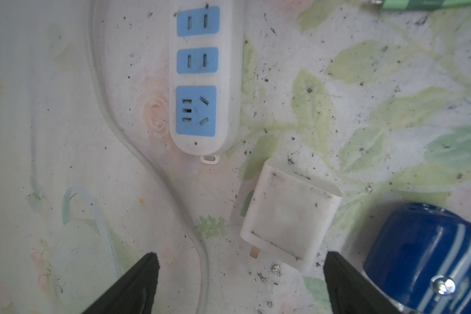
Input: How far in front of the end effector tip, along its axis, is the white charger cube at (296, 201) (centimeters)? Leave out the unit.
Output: 4.1
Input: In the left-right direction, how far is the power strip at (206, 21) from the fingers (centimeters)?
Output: 2.7 to the left
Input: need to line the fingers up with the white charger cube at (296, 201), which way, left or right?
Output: right
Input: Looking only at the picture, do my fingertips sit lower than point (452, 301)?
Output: no
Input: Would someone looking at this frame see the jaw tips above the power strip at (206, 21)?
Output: no
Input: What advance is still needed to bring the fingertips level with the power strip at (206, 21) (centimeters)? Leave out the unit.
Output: 10.4
